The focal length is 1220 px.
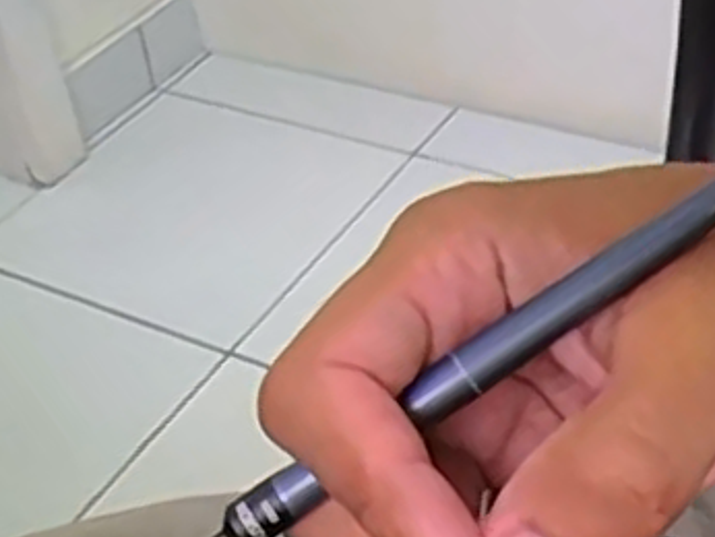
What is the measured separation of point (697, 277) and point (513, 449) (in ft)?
0.17

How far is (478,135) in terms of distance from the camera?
5.186 feet

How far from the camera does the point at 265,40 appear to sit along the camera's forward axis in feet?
5.92

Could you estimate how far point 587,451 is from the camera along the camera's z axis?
170 millimetres

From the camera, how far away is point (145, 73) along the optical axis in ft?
5.56

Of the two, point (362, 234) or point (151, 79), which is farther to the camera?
point (151, 79)

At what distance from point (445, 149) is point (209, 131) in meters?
0.37

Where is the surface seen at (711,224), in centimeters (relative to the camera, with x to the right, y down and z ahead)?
(5.7, -0.7, 19.5)

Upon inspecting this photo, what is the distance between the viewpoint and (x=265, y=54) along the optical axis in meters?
1.81

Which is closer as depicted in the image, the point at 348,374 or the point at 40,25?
the point at 348,374

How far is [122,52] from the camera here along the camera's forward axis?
1.66 metres

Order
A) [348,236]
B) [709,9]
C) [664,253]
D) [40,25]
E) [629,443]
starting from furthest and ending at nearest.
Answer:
[40,25]
[348,236]
[709,9]
[664,253]
[629,443]

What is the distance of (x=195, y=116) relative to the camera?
5.655 ft

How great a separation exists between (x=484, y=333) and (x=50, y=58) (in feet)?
5.15

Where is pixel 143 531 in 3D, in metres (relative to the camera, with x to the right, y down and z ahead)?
(-0.083, 0.102, 0.468)

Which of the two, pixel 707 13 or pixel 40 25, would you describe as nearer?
pixel 707 13

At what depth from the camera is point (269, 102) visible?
1774mm

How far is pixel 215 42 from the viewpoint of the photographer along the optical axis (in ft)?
5.81

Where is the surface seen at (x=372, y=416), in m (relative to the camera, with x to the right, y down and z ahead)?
(0.002, 0.022, 0.181)

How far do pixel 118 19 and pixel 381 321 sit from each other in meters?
1.65

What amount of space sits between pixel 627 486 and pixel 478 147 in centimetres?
143.0

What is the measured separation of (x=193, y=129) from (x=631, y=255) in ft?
5.11

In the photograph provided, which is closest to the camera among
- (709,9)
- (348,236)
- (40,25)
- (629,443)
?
(629,443)
